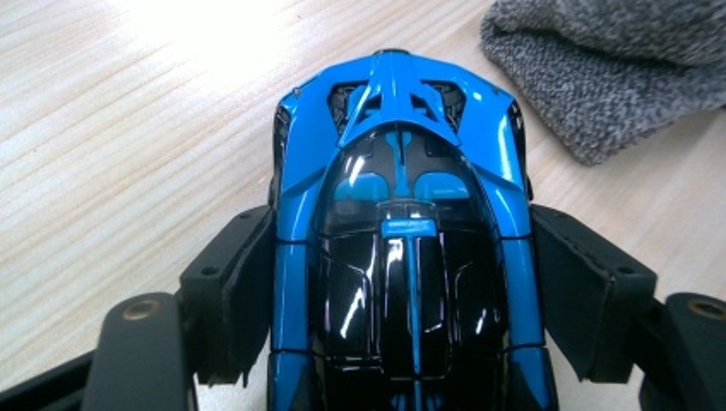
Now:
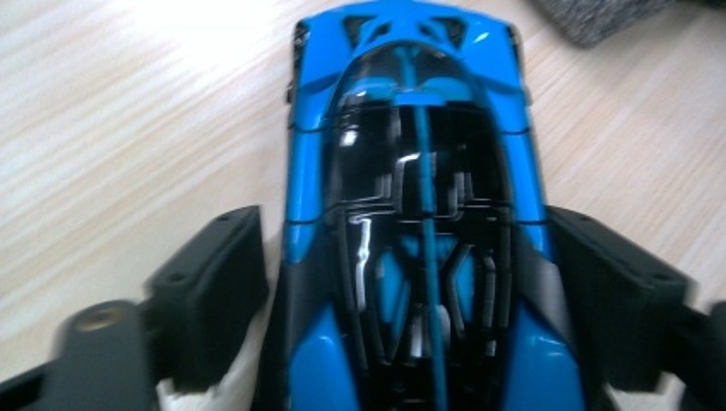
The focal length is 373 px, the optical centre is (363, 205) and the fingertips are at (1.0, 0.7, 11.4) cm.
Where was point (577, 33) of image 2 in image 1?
[581, 152]
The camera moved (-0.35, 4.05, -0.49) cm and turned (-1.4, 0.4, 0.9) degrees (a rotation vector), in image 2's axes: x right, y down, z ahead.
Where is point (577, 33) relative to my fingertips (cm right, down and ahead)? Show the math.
In image 1: (581, 152)
Lens distortion: small
Corrected for the turn = (581, 152) rotated by (1.4, -0.4, -0.9) degrees = (577, 139)
Shift in y = 139 - 33 = 106 px
Pixels from centre = 139 - 205 = -66 px
Depth = (focal length * move down - pixels from centre * move ahead) / shift = (373 * 4.05 - (-66) * (-0.49)) / 106 = (1510.65 - 32.34) / 106 = 1478.31 / 106 = 13.9 cm
Right of the camera: about 8.0 cm
Down from the camera: about -6.6 cm
From the fingertips = (right, down, depth) - fingertips = (8.0, -6.6, 13.9) - (1.0, 0.7, 11.4) = (7.0, -7.3, 2.5) cm
Would the fingertips close on that exact spot? no
